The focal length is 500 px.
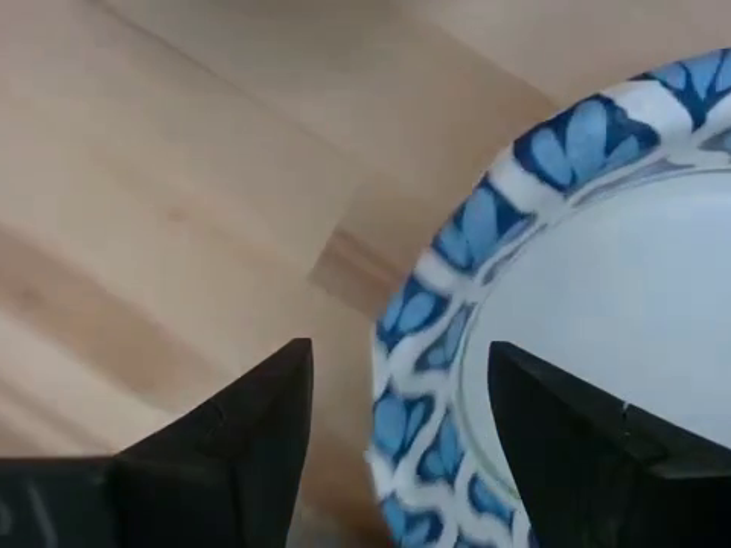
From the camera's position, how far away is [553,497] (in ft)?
0.247

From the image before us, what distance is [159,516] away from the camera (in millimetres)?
39

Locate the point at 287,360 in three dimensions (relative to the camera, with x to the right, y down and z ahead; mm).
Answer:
(-15, 16, 92)

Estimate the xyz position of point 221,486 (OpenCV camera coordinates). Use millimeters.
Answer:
(-15, 23, 52)

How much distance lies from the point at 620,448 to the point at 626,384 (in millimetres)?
94

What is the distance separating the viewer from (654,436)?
0.063 m

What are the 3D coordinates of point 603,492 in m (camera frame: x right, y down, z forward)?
(0.031, 0.028, 0.063)

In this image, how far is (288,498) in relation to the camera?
0.267 feet

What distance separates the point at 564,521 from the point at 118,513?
6.4 centimetres

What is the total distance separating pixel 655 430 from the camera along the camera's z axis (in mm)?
64

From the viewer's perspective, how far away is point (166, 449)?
2.35 inches

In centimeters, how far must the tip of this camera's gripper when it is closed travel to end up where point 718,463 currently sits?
6.2

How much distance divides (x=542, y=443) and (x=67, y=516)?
0.067 meters

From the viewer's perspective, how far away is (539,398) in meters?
0.078

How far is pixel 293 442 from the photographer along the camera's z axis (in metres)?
0.083

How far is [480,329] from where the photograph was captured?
133 mm
